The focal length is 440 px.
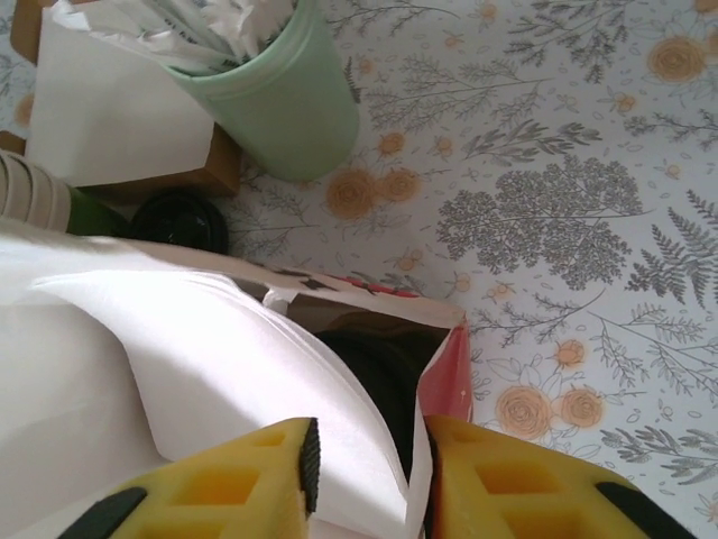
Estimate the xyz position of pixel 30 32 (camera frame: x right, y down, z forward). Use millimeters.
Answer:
(-325, -232, 426)

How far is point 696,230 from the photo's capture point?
323mm

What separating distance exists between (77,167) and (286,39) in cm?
25.6

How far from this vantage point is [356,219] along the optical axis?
373mm

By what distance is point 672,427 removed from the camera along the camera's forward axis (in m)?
0.303

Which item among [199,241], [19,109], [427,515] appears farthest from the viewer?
[19,109]

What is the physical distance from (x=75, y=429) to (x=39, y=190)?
0.165 meters

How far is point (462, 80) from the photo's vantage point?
0.379 meters

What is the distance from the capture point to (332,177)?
384 millimetres

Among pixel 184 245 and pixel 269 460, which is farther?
pixel 184 245

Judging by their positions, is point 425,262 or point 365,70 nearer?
point 425,262

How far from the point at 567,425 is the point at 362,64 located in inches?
13.58

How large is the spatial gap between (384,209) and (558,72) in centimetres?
18.6

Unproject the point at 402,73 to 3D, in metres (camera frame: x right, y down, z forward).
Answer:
(0.036, -0.175, 0.390)

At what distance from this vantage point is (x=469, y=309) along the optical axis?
1.126 ft

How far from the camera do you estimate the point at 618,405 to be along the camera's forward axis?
1.022ft

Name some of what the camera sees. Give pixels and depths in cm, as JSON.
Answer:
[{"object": "brown box", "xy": [113, 124], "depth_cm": 38.9}]

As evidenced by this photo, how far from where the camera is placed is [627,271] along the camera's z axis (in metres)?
0.327
